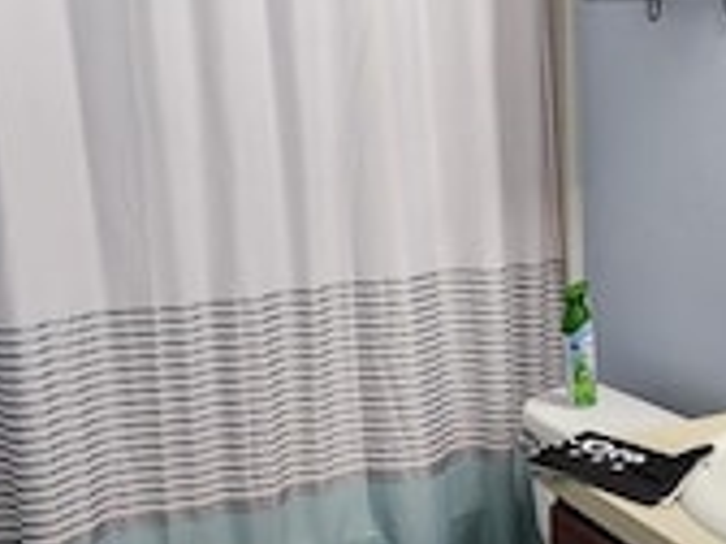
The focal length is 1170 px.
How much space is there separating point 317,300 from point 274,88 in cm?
41

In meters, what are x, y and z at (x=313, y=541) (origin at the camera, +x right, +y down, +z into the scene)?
(-0.08, 0.55, 2.40)

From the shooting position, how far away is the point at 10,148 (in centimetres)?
206

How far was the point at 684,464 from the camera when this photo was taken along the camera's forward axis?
1525mm

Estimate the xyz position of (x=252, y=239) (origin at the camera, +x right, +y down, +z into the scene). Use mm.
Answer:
(-188, -58, 2228)

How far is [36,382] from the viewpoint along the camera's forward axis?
2.12 metres

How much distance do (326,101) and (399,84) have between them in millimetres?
156

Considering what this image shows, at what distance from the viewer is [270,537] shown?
7.70 ft

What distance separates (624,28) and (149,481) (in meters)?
1.25

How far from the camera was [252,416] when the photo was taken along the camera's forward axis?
2.29 m

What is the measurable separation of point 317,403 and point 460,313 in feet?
1.15

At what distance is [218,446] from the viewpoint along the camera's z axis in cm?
229

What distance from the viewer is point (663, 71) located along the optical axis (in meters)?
2.12

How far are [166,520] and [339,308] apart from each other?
0.52 meters

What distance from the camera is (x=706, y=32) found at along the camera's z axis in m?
1.99

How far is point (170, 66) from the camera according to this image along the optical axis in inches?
83.9

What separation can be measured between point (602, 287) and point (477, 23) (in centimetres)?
61

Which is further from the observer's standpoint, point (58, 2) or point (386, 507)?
point (386, 507)

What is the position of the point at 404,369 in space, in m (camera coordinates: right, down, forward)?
(0.10, 0.20, 2.40)

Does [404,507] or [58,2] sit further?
[404,507]
